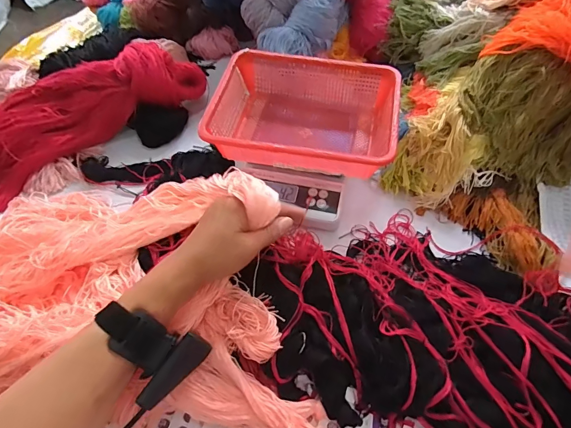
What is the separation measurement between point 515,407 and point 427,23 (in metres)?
0.558

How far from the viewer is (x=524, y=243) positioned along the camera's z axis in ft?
1.420

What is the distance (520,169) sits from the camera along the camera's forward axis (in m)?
0.483

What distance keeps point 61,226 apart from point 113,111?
198 mm

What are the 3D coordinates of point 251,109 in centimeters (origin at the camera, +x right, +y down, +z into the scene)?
(-5.3, -16.4, 56.5)

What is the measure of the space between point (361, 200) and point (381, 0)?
1.171 feet

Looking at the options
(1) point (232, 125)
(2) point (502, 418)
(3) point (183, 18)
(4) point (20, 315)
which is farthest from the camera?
(3) point (183, 18)

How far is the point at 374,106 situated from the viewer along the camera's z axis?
543 millimetres

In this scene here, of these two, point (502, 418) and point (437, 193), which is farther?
point (437, 193)

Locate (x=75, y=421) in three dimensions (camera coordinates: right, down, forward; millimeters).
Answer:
(-152, 151, 280)

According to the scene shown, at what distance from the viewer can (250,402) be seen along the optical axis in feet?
1.188

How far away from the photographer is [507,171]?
1.581ft

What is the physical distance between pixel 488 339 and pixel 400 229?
16.9 cm

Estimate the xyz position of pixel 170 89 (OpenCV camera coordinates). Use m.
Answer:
(-0.180, -0.199, 0.578)

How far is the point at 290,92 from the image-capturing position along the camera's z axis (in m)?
0.572

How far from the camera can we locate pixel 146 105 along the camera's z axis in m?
0.574

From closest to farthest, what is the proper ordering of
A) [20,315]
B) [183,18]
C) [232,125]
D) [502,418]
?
[502,418]
[20,315]
[232,125]
[183,18]

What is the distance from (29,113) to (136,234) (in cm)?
28.3

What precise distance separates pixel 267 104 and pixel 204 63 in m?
0.204

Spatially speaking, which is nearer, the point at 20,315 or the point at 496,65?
the point at 20,315

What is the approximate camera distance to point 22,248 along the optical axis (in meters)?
0.429

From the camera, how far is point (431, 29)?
575 millimetres
